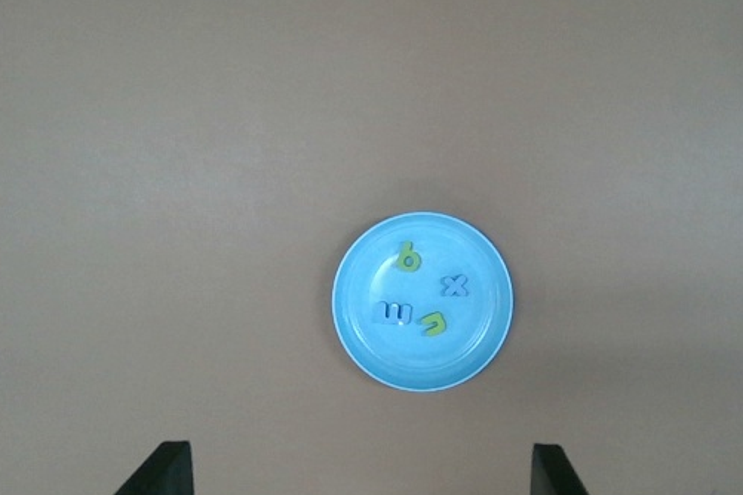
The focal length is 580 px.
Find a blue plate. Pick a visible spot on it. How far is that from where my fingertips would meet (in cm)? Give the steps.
Where the fingertips would meet: pixel (361, 477), depth: about 16.4 cm
Blue plate: pixel (420, 283), depth: about 65.2 cm
Ahead = object depth - fingertip depth = 65.2 - 16.4 = 48.8 cm
Right of the fingertips: about 3.6 cm
Down from the fingertips: about -3.5 cm
Distance = sqrt(ahead^2 + right^2 + down^2) = sqrt(48.8^2 + 3.6^2 + (-3.5)^2) = 49.1 cm
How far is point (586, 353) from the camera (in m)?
0.667
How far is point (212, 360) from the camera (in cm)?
65.8
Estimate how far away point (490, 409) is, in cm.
66.8
